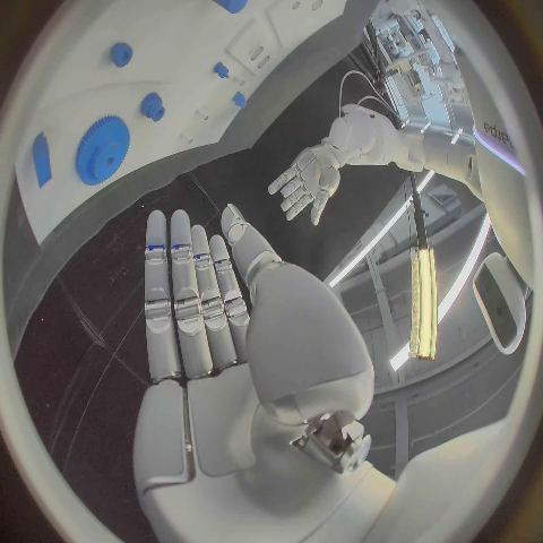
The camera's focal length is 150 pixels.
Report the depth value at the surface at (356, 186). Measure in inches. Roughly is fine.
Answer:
The surface at (356, 186) sits about 41 in away.
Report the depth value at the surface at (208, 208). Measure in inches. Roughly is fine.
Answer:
About 31 in from the camera.
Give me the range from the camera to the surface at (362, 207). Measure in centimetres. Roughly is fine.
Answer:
Maybe 114 cm.
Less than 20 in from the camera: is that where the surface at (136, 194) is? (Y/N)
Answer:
Y.
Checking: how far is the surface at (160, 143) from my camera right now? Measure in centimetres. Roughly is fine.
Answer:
Roughly 16 cm from the viewpoint.
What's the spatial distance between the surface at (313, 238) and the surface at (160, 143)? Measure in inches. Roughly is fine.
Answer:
Around 46 in.
